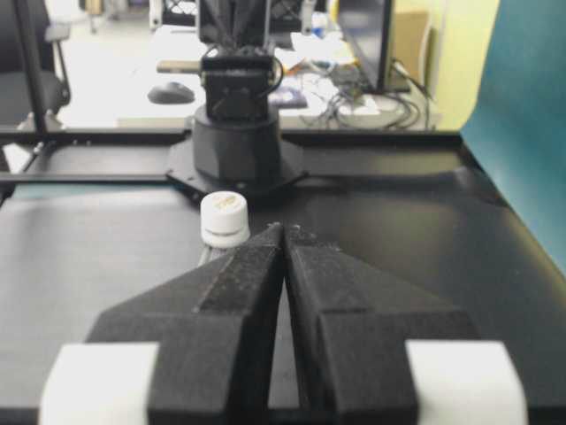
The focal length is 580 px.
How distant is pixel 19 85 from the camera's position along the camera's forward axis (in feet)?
7.411

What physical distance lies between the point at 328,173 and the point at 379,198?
0.335 ft

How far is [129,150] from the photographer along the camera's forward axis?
90.4 centimetres

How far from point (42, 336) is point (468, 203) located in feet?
1.859

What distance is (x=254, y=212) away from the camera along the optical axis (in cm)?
75.4

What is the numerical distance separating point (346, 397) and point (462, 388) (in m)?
0.015

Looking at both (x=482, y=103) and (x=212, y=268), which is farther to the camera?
(x=482, y=103)

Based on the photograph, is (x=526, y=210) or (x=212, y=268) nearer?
(x=212, y=268)

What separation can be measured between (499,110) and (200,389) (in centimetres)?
84.8

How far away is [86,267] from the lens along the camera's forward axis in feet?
2.083

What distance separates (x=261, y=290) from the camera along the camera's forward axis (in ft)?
0.349

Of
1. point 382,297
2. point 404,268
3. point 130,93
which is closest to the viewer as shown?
point 382,297

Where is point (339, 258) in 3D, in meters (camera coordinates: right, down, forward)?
(0.012, 0.008, 0.119)

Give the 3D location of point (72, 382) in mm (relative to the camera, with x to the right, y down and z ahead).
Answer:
(-26, 20, 72)

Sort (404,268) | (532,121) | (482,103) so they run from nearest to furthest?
(404,268) → (532,121) → (482,103)

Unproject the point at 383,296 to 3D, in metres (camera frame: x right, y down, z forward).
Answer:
(0.017, 0.012, 0.095)

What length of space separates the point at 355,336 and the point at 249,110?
2.224 ft

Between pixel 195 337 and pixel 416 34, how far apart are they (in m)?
2.347

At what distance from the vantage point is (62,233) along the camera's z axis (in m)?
0.694

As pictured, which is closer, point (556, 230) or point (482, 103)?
point (556, 230)

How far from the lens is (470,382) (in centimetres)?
7.6

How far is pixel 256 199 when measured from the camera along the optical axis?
30.29 inches

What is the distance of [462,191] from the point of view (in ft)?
2.718
